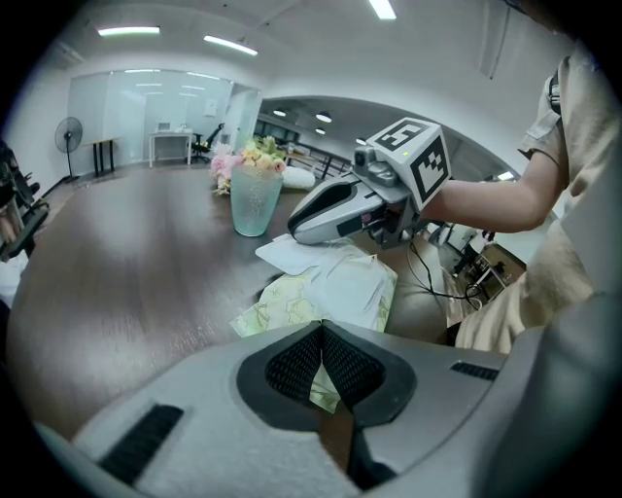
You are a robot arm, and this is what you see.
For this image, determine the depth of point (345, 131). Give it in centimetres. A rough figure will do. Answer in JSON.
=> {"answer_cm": 361}
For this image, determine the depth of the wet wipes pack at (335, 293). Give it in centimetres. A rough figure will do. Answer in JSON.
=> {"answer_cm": 14}
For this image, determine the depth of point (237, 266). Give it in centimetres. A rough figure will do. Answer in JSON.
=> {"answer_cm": 17}
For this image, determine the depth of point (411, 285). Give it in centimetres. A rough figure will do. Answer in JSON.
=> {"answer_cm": 28}
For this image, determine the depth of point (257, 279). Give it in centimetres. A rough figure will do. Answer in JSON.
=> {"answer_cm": 17}
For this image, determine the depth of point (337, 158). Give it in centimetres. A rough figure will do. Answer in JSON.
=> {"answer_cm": 292}
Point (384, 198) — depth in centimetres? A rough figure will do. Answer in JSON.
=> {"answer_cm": 14}
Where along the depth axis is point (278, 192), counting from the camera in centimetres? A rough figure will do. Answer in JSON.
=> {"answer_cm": 21}
